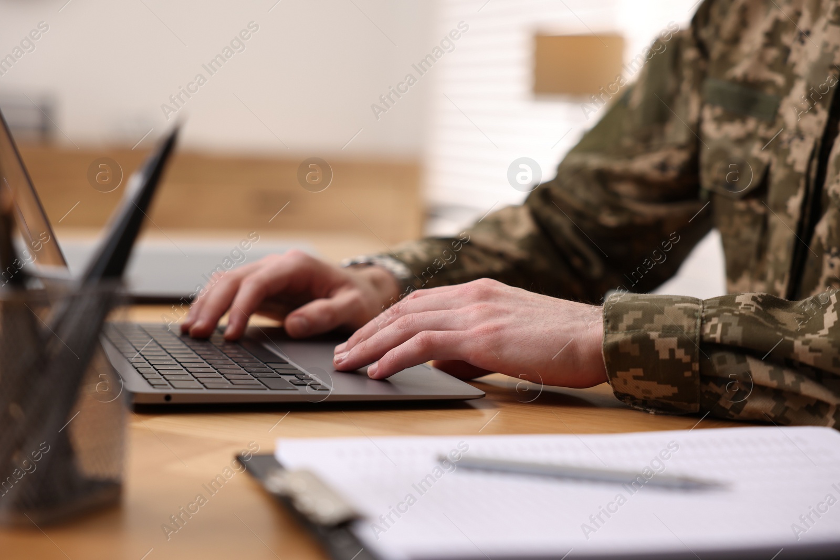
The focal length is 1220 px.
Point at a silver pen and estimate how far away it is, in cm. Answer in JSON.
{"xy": [582, 473], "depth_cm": 57.4}
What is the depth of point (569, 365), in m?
0.756
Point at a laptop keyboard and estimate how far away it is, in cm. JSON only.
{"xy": [205, 362], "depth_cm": 77.0}
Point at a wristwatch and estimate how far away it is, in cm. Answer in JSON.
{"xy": [388, 266], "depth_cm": 100.5}
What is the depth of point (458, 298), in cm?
80.1
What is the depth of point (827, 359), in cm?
71.9
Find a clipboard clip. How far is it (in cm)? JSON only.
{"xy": [309, 496], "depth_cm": 53.4}
